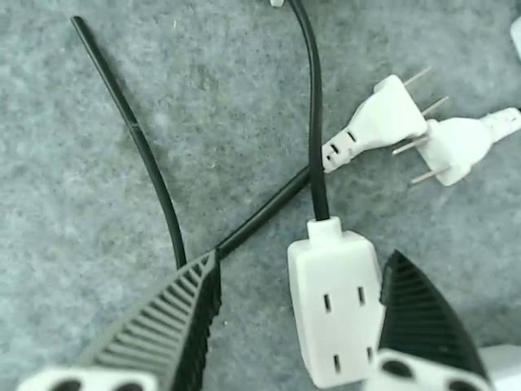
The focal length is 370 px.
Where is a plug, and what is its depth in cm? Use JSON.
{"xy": [454, 142], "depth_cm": 13.2}
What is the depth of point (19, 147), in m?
0.131
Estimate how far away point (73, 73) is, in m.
0.131
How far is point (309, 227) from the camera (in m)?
0.131
